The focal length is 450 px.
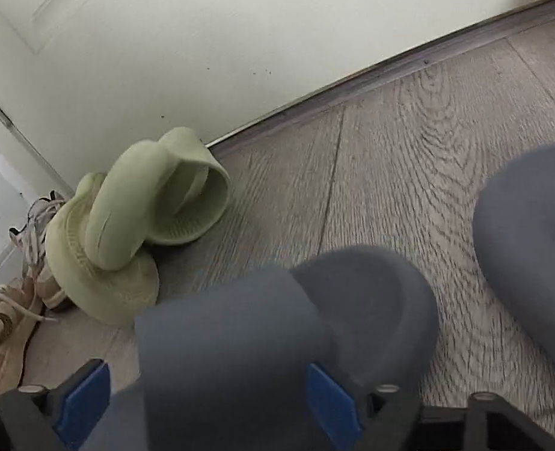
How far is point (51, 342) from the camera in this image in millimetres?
437

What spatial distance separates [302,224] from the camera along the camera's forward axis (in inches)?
13.18

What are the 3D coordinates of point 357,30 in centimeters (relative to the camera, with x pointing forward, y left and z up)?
(44.4, -9.1, 21.0)

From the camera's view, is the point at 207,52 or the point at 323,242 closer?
the point at 323,242

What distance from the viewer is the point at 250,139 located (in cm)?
55.9

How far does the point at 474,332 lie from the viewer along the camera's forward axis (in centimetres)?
18.1

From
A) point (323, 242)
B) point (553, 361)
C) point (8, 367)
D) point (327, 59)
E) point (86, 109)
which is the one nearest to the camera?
point (553, 361)

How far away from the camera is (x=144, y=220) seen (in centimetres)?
31.6

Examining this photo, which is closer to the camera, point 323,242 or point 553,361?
point 553,361

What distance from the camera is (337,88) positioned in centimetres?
48.9

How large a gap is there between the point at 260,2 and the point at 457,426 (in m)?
0.468

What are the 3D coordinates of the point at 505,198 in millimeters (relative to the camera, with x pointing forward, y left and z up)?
(199, -114, 14)

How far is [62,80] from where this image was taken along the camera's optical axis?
565mm

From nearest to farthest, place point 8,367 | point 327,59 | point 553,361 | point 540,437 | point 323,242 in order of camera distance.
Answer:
point 540,437 → point 553,361 → point 323,242 → point 8,367 → point 327,59

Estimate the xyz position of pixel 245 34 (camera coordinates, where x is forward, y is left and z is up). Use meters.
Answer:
(0.475, 0.031, 0.219)

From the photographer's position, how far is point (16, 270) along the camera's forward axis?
0.667m

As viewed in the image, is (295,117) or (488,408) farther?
(295,117)

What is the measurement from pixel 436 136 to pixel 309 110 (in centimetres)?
21.6

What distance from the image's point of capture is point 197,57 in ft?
1.660

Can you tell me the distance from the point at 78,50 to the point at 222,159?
25.2 centimetres

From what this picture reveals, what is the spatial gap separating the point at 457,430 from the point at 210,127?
0.534 meters

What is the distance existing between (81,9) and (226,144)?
0.268m

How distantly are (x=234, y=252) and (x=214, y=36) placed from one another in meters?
0.275
